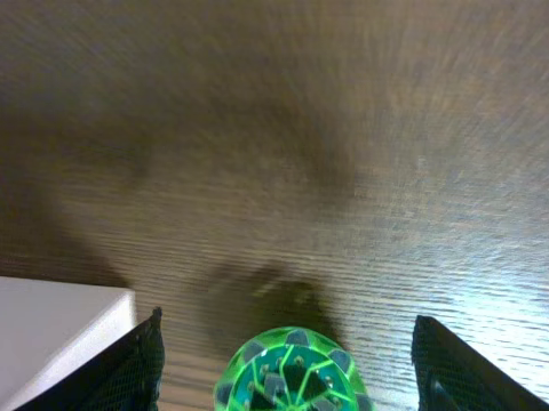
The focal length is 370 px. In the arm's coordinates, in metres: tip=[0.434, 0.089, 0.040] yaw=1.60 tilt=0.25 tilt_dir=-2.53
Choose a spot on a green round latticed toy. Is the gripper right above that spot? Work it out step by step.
Green round latticed toy: at (289, 371)
Where the gripper would land: (295, 271)
Gap right in the picture ≈ 0.002 m
Gap up in the picture ≈ -0.018 m
Picture right, in the arm's axes = (cos(yaw), sin(yaw)) = (cos(1.60), sin(1.60)) = (-0.029, 1.000)
Picture up, in the arm's axes = (-sin(yaw), cos(yaw)) = (-1.000, -0.029)
Move = gap right × picture right + gap up × picture up = 0.002 × (-0.029, 1.000) + (-0.018) × (-1.000, -0.029) = (0.018, 0.003) m
Goal = tip + move = (0.434, 0.089) + (0.018, 0.003) = (0.452, 0.092) m
Length of the move = √(0.018² + 0.003²) = 0.018 m
Lined up (within 0.02 m)? 0.018 < 0.02, so yes
